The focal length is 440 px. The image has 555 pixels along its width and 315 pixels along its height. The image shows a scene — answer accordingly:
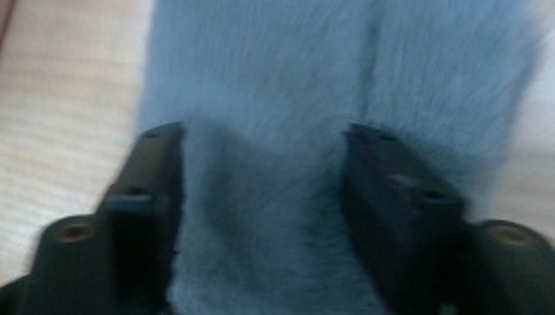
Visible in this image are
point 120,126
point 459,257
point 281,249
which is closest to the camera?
point 459,257

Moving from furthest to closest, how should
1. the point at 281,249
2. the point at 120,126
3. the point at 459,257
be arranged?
the point at 120,126 > the point at 281,249 > the point at 459,257

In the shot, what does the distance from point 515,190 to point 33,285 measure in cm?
15.0

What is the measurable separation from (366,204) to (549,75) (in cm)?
10.3

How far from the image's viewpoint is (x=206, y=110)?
167 millimetres

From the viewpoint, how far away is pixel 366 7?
165mm

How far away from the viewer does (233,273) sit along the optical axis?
0.152 metres

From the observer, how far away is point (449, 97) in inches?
5.79

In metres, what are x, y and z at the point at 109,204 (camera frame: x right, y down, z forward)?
(-0.028, 0.008, 0.071)

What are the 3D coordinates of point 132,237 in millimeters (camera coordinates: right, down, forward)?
(-25, 13, 72)

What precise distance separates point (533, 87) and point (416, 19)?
0.148 feet

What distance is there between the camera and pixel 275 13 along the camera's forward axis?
0.169 meters

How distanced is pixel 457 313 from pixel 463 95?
88mm

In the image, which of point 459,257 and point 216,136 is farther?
point 216,136

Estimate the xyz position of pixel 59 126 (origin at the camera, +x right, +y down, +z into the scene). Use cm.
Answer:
(-9.5, -1.4, 17.9)

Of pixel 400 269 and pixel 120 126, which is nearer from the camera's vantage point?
pixel 400 269

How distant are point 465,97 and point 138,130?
0.388ft

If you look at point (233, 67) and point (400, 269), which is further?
point (233, 67)

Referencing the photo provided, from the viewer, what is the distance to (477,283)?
2.70 inches

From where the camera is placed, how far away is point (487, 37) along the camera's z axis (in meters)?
0.149

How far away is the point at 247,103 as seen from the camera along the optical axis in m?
0.164

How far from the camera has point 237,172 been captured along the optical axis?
0.160 meters
